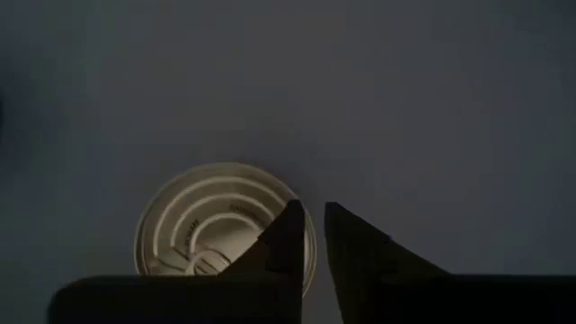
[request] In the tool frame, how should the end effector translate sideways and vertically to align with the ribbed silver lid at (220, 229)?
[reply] left by 4.3 centimeters / down by 2.2 centimeters
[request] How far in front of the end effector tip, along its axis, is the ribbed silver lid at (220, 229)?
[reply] about 2.5 centimeters
